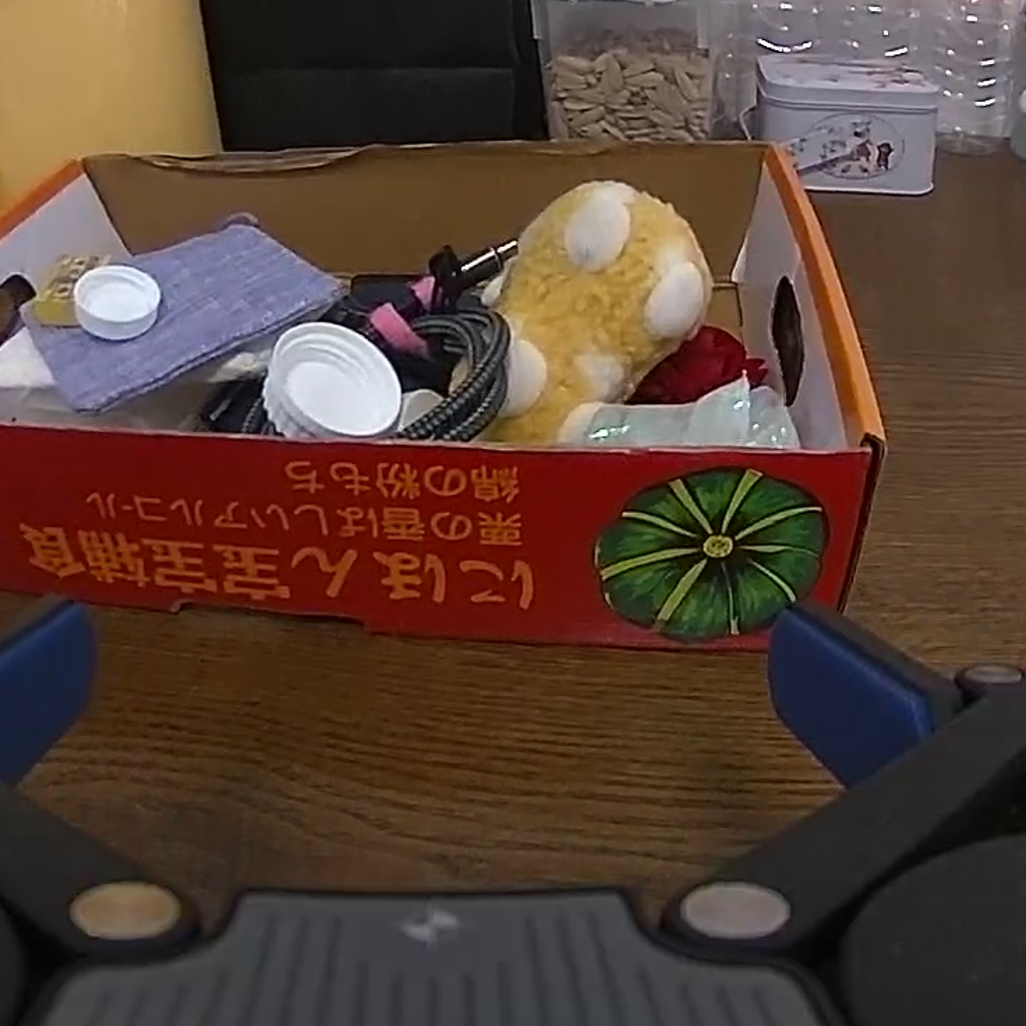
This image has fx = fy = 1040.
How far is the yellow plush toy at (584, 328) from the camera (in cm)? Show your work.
Real size ≈ 5.4 cm
Endpoints: (516, 258), (638, 383)
Size in the image = √((638 - 516)² + (383 - 258)²) = 175 px
Depth = focal length · real size / size in the image = 1040 · 5.4 / 175 = 32.1 cm
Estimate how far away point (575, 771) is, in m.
0.242
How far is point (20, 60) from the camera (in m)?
0.503
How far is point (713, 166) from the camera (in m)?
0.426
